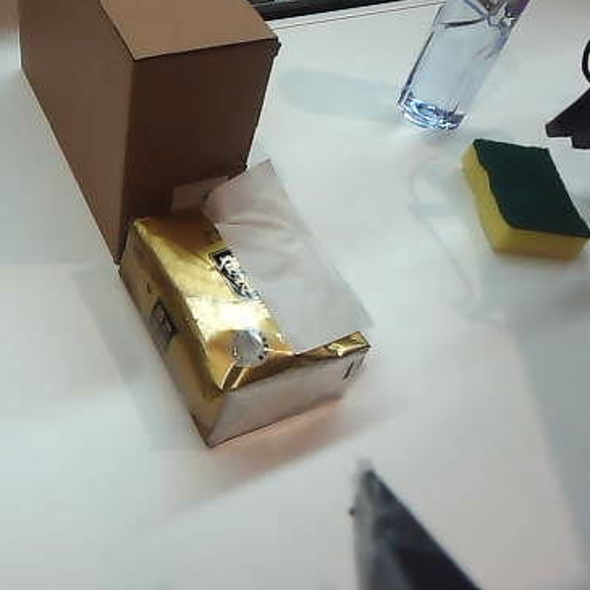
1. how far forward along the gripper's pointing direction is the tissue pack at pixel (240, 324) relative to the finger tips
26.4 cm ahead.
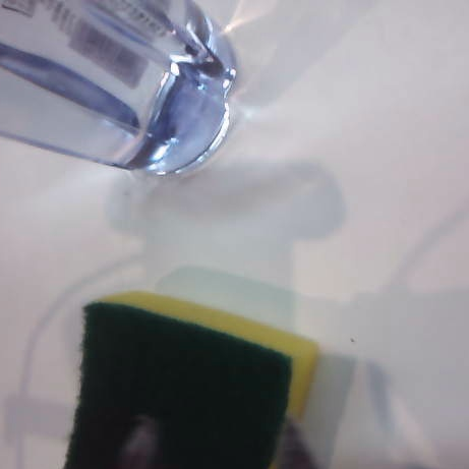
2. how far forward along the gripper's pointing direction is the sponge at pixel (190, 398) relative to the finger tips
2.9 cm ahead.
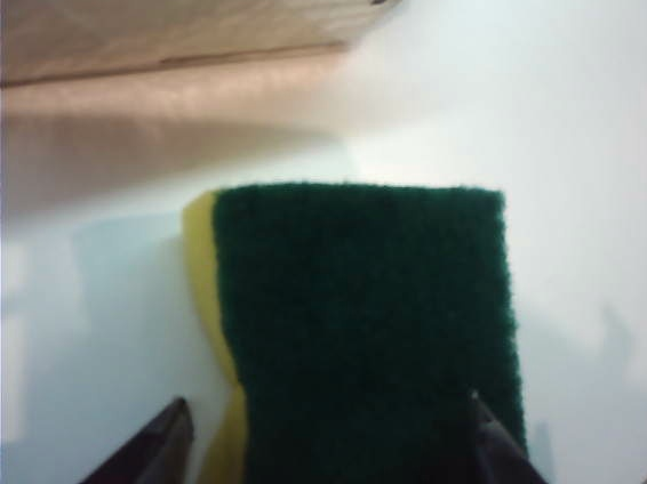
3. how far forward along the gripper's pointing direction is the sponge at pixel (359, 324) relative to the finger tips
1.2 cm ahead.
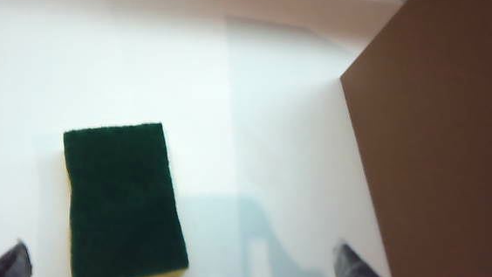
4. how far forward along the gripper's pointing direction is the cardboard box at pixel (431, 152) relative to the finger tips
16.3 cm ahead.
